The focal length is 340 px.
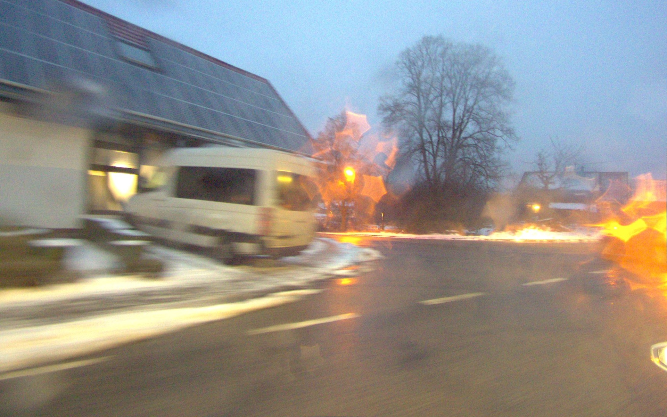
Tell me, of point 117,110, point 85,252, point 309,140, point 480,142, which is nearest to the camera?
point 85,252

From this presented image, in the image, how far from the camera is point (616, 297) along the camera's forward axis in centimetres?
611

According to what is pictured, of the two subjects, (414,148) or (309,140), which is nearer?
(309,140)

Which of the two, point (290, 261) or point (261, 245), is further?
point (290, 261)

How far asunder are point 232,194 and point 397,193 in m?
29.6

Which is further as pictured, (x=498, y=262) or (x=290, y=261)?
(x=498, y=262)

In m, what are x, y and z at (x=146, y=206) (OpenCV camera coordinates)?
(-4.97, -0.10, 8.97)

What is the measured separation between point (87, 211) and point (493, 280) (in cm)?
1112

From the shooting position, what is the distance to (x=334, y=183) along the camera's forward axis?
3705 centimetres

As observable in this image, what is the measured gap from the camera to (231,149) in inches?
307

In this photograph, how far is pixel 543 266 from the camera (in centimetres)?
936

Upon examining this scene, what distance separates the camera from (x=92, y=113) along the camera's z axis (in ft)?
31.1

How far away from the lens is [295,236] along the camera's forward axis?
7.95 m

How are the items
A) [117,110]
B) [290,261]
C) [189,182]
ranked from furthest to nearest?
[117,110]
[290,261]
[189,182]

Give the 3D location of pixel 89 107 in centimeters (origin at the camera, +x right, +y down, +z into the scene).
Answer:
(-667, -269, 925)

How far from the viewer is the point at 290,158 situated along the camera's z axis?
7673 millimetres

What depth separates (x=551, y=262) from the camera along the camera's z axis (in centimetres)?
1022

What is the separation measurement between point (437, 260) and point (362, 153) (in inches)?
1233

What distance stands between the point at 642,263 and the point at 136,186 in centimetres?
1446

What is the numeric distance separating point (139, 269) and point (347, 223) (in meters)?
30.6

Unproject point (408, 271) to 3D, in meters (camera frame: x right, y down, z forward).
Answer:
(1.79, 1.42, 8.40)

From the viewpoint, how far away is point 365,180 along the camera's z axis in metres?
36.4

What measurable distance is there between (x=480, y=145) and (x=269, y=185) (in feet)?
103
